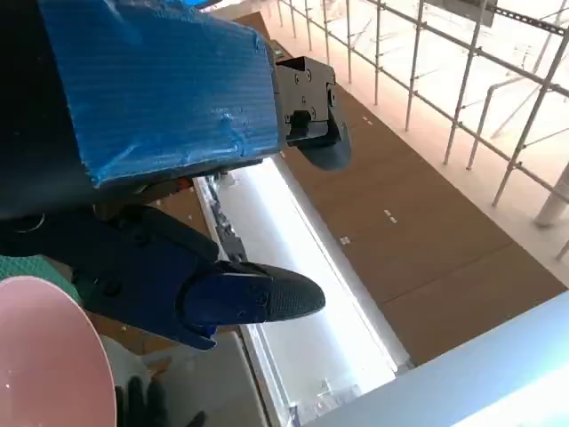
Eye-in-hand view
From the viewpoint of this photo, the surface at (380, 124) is 2.86 meters away.
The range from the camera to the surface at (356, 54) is 3.59 meters.
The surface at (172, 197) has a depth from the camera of 2.55 meters.
